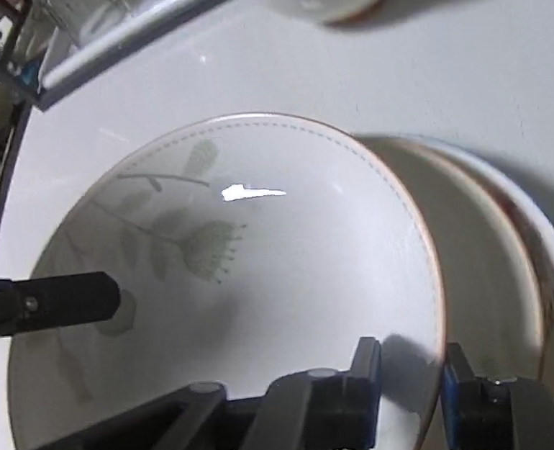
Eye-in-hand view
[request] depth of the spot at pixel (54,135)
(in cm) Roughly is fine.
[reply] 47 cm
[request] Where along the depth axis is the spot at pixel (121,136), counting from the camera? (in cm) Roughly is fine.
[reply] 40 cm
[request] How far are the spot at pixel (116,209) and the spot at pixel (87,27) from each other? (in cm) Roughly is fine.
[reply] 36 cm
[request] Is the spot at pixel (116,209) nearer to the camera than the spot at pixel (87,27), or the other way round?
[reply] the spot at pixel (116,209)
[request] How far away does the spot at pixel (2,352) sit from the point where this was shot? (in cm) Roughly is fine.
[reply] 39 cm
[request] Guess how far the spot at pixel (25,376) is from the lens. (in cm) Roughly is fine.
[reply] 18 cm
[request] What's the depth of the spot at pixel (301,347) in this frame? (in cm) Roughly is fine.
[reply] 18 cm
